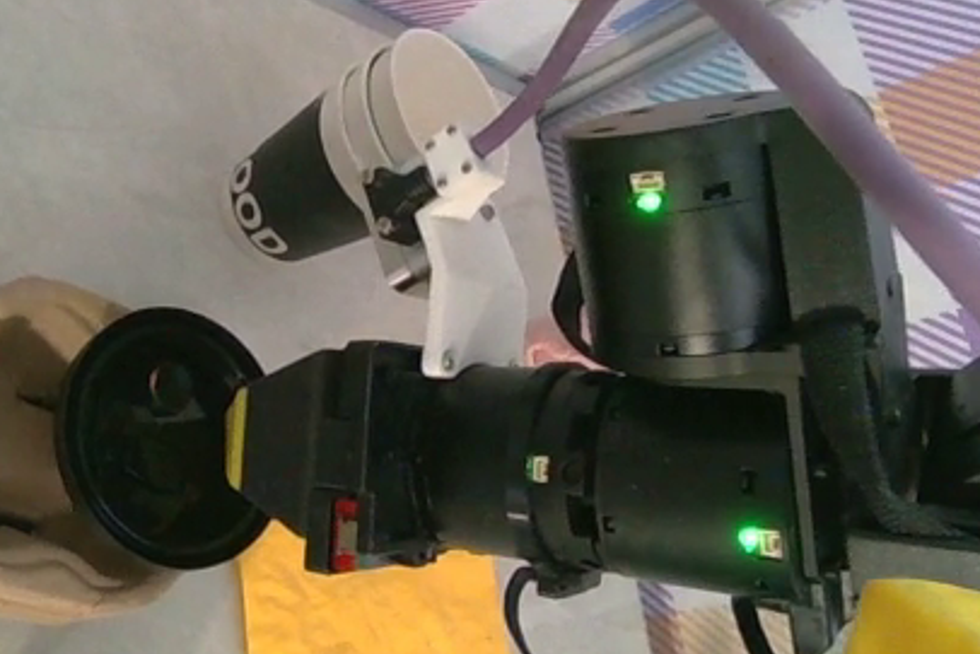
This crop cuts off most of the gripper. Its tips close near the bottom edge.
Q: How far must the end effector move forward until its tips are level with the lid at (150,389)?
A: Estimated 20.8 centimeters.
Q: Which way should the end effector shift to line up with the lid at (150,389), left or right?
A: Left, no doubt.
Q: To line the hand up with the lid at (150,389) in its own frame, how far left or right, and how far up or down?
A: Shift 7.4 centimeters to the left and 10.7 centimeters down.
